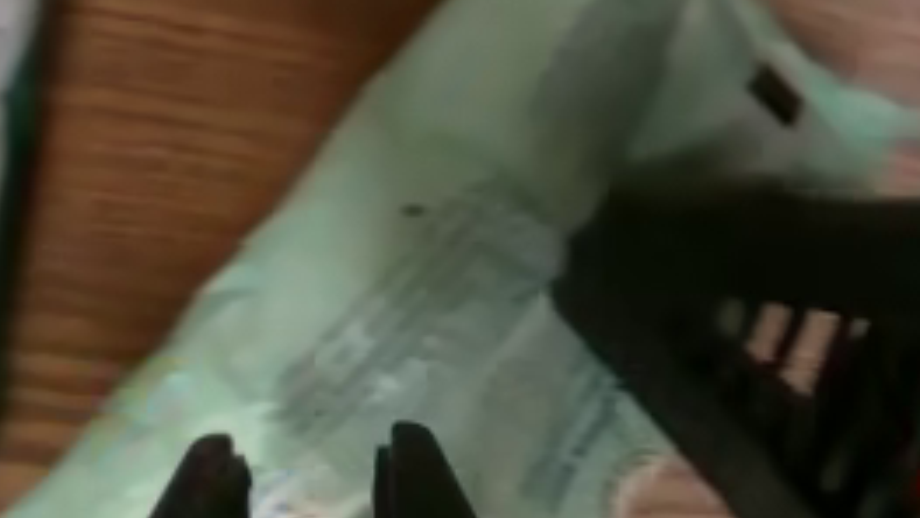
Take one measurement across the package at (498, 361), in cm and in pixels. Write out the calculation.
True size ≈ 6.0 cm
Endpoints: (299, 186), (632, 479)
Size in the image = √((632 − 299)² + (479 − 186)²) = 444 px
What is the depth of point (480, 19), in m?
0.144
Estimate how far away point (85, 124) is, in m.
0.145
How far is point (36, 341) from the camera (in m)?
0.152
